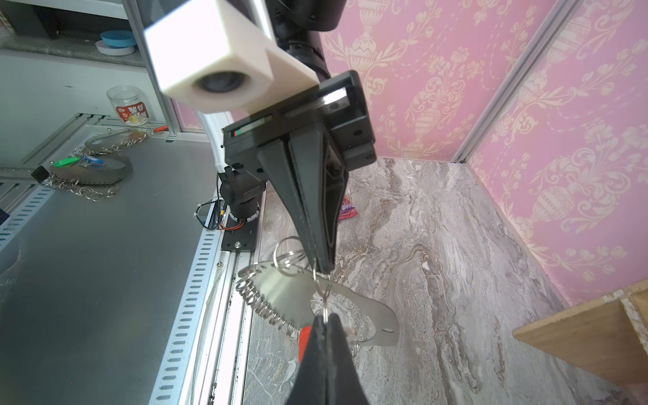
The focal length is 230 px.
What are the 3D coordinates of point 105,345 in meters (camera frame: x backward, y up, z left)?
(-0.360, -0.219, 0.350)

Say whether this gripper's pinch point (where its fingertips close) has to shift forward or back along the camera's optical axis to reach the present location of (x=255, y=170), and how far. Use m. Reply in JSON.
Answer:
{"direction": "forward", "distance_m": 0.078}

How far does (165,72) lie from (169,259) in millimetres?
493

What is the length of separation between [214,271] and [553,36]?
3.301 ft

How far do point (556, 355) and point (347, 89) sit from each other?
25.66 inches

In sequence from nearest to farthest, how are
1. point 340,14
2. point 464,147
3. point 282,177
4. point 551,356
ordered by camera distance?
point 282,177, point 340,14, point 551,356, point 464,147

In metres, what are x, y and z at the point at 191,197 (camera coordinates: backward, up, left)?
(-0.566, 0.000, 0.335)

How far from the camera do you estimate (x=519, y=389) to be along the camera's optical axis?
1.343 feet

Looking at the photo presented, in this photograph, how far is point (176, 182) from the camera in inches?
23.13

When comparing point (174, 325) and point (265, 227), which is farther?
point (265, 227)

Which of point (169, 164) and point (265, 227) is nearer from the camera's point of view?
point (265, 227)

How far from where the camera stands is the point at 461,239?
61.5 cm

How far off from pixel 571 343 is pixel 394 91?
67.0cm

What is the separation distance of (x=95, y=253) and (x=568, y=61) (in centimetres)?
115.9

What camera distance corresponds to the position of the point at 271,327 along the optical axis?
41.2 centimetres

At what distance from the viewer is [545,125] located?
0.62 meters

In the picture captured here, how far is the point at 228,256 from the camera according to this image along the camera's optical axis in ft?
1.59

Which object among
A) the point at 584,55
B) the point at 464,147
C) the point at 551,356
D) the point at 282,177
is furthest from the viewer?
the point at 464,147

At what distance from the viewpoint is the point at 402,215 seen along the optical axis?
63.7cm

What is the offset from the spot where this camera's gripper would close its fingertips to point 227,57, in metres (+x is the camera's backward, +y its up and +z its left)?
(0.022, 0.092, 0.030)

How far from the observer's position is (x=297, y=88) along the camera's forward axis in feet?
0.46

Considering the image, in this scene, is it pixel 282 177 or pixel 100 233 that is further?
pixel 100 233

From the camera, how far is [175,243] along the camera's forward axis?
0.48 m

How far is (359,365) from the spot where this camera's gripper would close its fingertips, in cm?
38.0

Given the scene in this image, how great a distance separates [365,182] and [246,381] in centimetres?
52.6

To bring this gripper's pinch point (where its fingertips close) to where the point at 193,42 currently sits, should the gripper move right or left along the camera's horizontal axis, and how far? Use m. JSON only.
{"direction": "left", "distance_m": 0.040}

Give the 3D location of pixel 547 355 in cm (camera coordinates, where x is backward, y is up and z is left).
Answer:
(-45.5, -29.8, -44.4)
